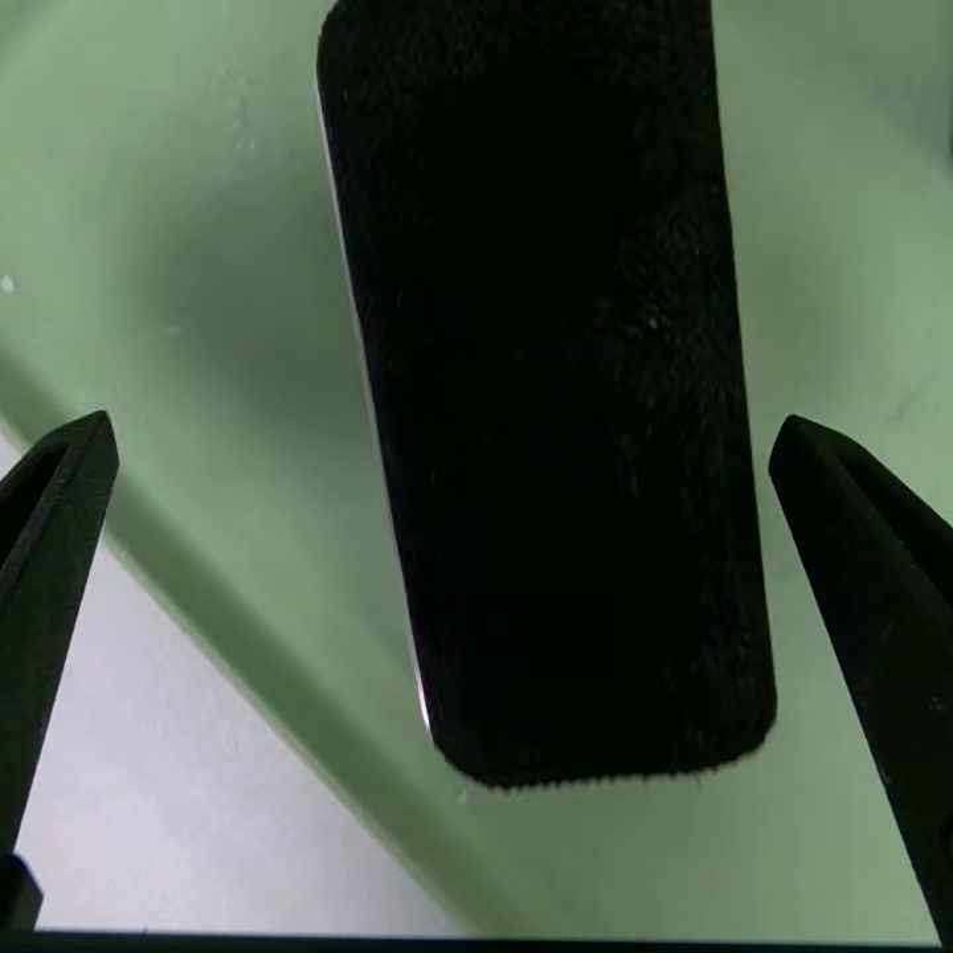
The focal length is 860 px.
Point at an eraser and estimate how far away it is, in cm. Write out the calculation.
Pixel: (557, 397)
Opposite edges: (370, 401), (743, 364)
Size in the image = √((743 − 370)² + (401 − 364)²) = 375 px
Actual size ≈ 5.3 cm
Depth = focal length × actual size ÷ size in the image = 860 × 5.3 ÷ 375 = 12.2 cm
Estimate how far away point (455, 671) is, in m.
0.135
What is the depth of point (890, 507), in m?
0.097
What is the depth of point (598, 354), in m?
0.121
